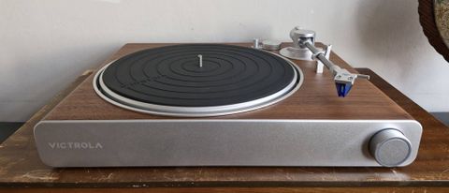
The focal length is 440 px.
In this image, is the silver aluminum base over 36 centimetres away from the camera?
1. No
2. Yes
2. Yes
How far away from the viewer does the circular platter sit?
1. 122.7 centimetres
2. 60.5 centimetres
2. 60.5 centimetres
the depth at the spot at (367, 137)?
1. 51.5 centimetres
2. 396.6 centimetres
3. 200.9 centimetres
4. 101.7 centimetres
1. 51.5 centimetres
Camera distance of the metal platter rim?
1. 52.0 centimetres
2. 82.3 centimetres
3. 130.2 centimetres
1. 52.0 centimetres
